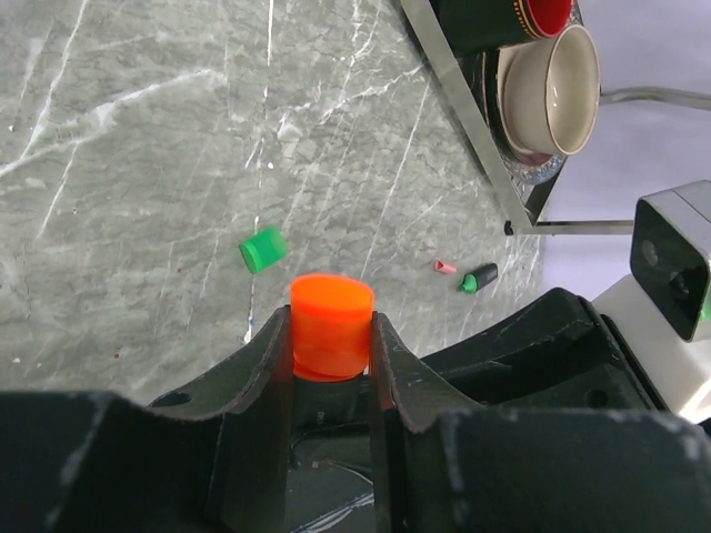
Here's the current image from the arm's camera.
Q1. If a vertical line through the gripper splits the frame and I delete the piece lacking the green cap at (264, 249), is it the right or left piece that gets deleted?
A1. Right.

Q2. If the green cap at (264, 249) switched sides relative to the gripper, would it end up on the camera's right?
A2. Yes.

